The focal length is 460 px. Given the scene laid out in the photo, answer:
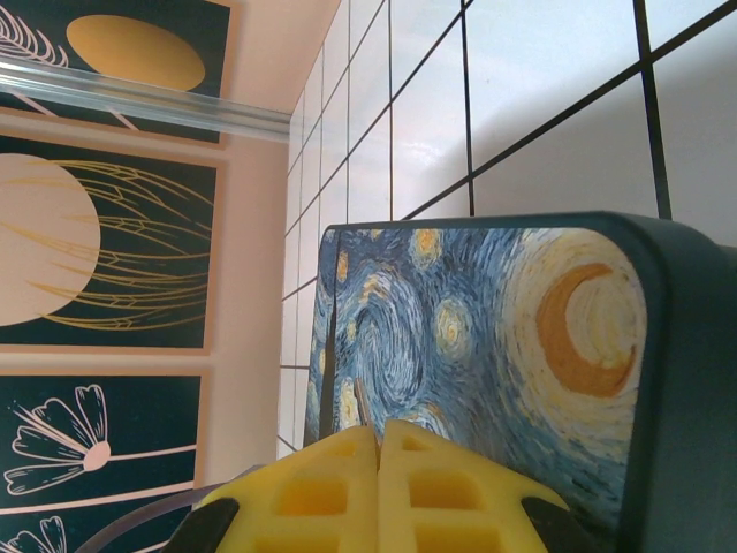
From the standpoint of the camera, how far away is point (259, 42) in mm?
622

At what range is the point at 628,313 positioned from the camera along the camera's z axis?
61 mm

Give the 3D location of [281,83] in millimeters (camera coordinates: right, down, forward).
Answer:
(-136, -311, 713)

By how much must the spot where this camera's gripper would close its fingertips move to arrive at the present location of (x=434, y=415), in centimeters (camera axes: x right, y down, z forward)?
(1.4, -0.3, 1.3)

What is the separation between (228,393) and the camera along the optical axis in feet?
2.364

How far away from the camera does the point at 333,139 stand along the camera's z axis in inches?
19.37

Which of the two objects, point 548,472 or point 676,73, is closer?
point 548,472

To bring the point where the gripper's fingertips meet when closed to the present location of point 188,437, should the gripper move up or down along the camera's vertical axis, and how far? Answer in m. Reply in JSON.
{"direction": "down", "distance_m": 0.204}

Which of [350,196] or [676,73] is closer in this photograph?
[676,73]

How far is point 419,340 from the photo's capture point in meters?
0.117

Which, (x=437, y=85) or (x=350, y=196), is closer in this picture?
(x=437, y=85)

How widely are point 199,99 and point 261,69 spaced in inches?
5.64

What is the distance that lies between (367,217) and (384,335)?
0.813ft

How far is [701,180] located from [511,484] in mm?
111

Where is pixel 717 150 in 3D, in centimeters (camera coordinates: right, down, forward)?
(9.6, -3.6, 12.3)

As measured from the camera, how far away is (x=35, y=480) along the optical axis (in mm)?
619

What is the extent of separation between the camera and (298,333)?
0.584m

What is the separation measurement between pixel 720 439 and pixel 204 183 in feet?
2.610

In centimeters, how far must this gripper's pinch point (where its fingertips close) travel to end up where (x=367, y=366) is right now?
5.5

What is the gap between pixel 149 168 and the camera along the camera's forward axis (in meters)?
0.738

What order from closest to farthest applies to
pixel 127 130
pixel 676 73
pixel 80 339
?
1. pixel 676 73
2. pixel 80 339
3. pixel 127 130

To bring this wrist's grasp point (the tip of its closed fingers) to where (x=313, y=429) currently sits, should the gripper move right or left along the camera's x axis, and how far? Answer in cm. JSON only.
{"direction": "left", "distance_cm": 2.5}

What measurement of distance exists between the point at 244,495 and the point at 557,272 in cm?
5.9

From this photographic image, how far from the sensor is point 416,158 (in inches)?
11.70

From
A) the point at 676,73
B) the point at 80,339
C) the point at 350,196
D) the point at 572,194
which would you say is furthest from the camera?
the point at 80,339

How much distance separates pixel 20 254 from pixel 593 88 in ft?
2.519

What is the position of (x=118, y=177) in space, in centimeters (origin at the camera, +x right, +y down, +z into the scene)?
(-39.8, -16.5, 71.9)
